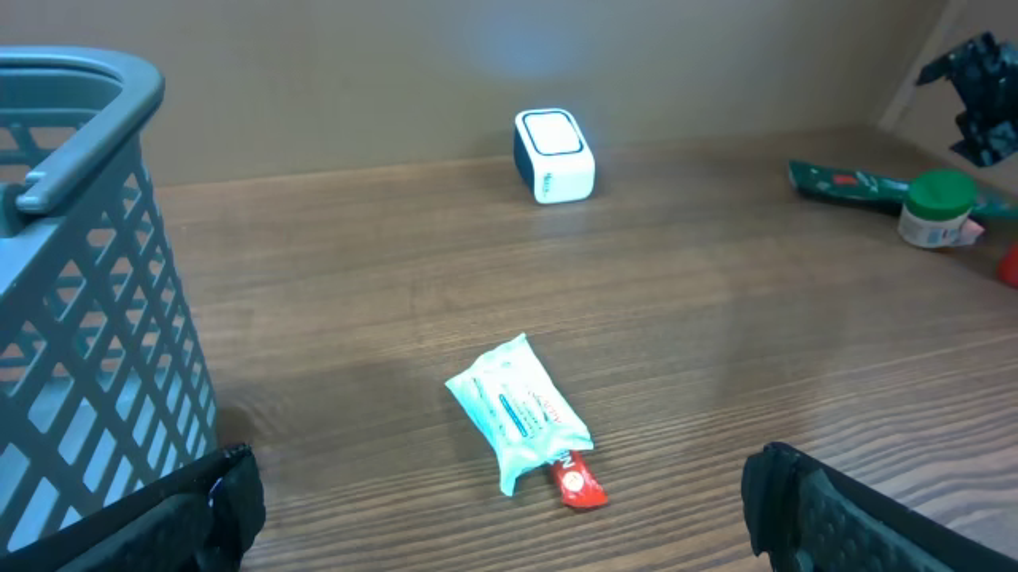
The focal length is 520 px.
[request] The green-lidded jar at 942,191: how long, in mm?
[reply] 104mm
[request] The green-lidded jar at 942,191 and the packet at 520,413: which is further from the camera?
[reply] The green-lidded jar
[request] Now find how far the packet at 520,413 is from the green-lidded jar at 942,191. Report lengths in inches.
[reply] 25.2in
